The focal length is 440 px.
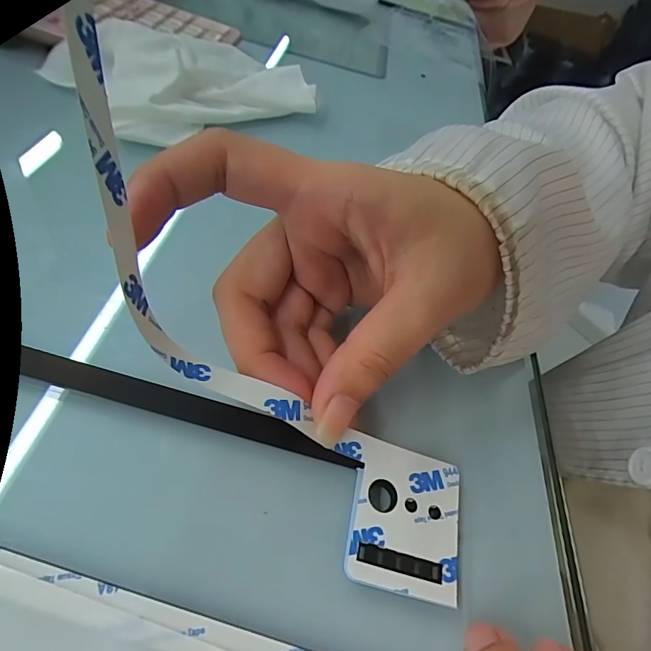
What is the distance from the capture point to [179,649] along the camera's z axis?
0.11m

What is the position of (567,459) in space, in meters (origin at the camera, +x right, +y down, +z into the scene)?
(0.140, 0.077, 0.253)

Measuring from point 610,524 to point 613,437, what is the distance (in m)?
0.06

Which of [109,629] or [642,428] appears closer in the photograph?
[109,629]

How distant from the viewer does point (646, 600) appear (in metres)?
0.21

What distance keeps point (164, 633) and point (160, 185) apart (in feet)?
0.40

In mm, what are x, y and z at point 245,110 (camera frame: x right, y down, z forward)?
(-52, -141, 287)

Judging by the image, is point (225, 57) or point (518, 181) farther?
point (225, 57)

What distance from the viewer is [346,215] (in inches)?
5.58

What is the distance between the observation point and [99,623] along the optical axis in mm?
114

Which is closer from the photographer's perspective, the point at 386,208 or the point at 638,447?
the point at 386,208

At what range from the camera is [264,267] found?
0.15m

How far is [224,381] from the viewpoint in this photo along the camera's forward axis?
138mm

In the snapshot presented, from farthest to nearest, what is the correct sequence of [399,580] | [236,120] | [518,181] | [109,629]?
[236,120], [518,181], [399,580], [109,629]

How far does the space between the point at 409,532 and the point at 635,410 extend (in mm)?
150

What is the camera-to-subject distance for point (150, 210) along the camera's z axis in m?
0.12

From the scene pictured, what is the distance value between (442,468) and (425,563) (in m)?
0.03

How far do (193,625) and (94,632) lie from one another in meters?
0.02

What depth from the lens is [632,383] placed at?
223mm

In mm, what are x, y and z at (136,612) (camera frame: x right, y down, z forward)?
(-51, 77, 117)

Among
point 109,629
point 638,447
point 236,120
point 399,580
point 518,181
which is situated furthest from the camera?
point 236,120

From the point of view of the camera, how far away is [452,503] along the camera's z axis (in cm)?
15.3

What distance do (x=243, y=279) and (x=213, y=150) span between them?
0.139 ft
